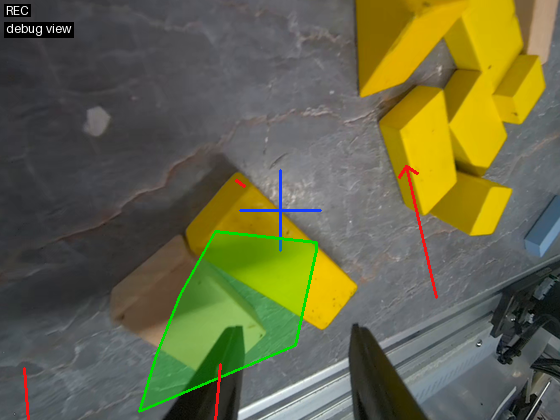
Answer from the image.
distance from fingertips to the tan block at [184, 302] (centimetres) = 4
